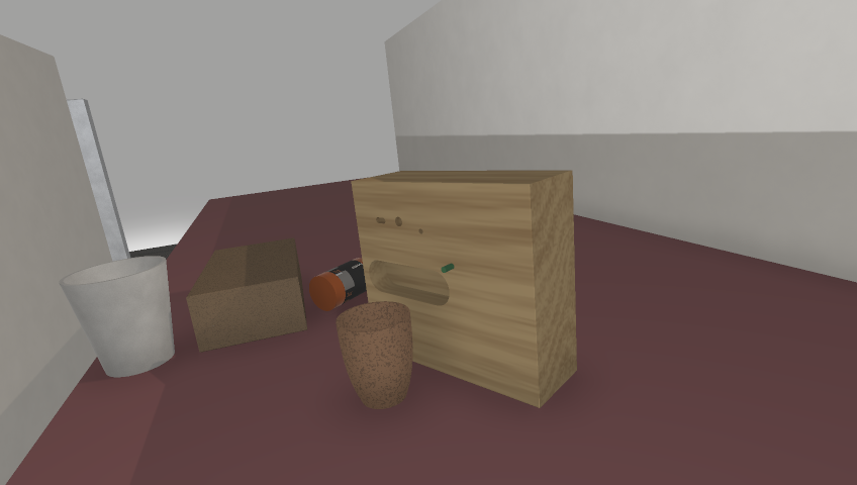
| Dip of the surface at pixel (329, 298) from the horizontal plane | 90 degrees |
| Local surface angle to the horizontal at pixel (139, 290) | 82 degrees |
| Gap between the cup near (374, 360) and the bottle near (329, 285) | 6in |
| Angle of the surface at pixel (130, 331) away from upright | 8 degrees |
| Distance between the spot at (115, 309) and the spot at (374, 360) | 10in |
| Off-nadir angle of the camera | 75 degrees |
